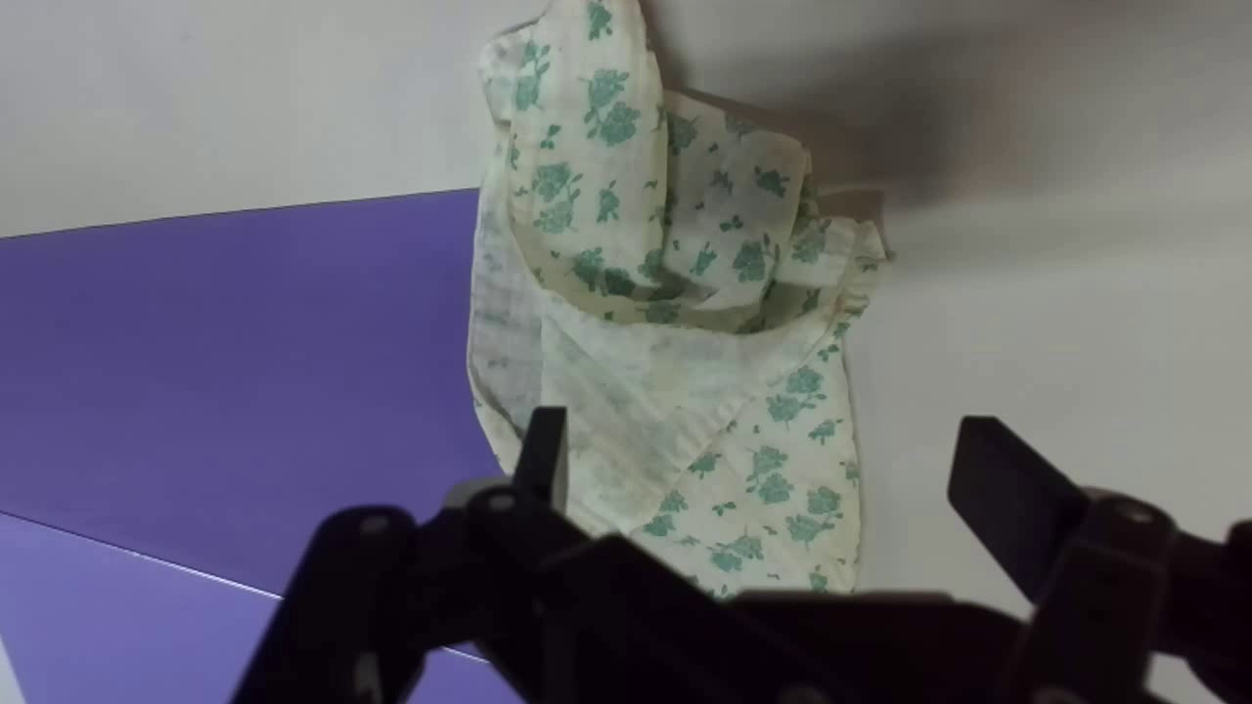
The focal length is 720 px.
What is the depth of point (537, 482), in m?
0.126
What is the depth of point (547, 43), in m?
0.243
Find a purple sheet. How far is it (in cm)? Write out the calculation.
Position in the image: (237, 387)
Opposite edges: (227, 214), (256, 585)
Apparent span = √((256 - 227)² + (585 - 214)²) = 372 px
Physical span ≈ 16.5 cm
Depth = focal length × physical span / apparent span = 720 × 16.5 / 372 = 31.9 cm
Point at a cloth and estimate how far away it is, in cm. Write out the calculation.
Position in the image: (671, 291)
Opposite edges: (472, 288), (864, 306)
Apparent span = √((864 - 472)² + (306 - 288)²) = 392 px
Physical span ≈ 15.7 cm
Depth = focal length × physical span / apparent span = 720 × 15.7 / 392 = 28.8 cm
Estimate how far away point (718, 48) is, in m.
0.275
